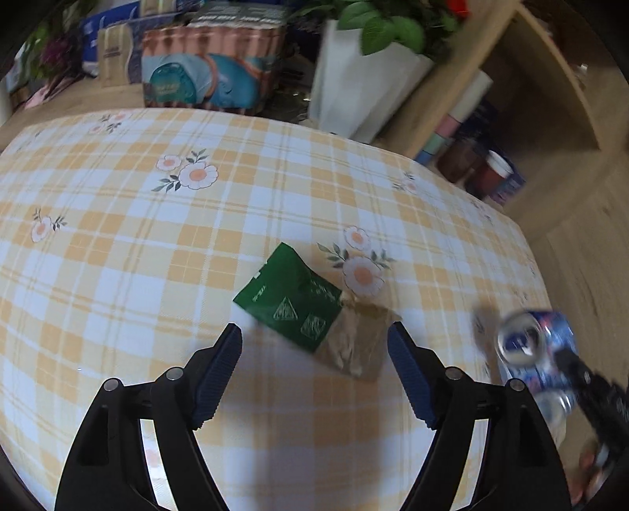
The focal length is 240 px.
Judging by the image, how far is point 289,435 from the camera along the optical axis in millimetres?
121

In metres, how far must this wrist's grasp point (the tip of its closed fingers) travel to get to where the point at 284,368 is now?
0.040

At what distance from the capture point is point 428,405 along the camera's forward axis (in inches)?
2.44

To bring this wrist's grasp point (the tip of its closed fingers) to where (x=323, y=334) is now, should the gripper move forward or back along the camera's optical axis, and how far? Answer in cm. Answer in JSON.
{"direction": "forward", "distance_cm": 3.0}

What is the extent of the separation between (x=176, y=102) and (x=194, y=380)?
364mm

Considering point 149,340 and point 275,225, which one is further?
point 275,225

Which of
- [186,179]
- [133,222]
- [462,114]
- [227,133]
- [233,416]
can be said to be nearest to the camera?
[233,416]

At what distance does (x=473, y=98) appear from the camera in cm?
25.8

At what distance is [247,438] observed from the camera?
4.41 inches

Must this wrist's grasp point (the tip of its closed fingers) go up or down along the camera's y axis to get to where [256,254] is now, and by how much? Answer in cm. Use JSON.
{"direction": "up", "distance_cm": 4.0}

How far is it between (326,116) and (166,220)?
285mm

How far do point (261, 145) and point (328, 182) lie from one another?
0.291 ft

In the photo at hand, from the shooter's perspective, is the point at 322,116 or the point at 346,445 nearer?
the point at 346,445

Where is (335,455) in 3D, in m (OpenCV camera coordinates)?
(0.015, 0.127, 0.120)

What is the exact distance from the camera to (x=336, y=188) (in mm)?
246

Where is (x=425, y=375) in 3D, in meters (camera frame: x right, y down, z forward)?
(0.039, 0.040, 0.071)

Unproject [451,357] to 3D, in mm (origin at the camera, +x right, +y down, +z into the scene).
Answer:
(129, 89, 187)

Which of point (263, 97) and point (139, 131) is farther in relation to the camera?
point (263, 97)

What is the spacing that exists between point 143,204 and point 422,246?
0.277 meters

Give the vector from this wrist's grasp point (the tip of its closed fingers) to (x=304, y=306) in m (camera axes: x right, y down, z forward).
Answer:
(-0.005, -0.005, 0.029)

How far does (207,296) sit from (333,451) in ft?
0.437

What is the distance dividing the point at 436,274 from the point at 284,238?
0.162m

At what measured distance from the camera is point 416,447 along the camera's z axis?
0.441 feet

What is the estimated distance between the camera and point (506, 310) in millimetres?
253

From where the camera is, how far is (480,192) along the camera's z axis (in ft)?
1.403

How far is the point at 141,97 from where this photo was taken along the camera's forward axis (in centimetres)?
28.2

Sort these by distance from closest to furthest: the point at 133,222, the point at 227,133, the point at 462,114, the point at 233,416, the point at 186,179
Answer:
the point at 233,416
the point at 133,222
the point at 186,179
the point at 227,133
the point at 462,114
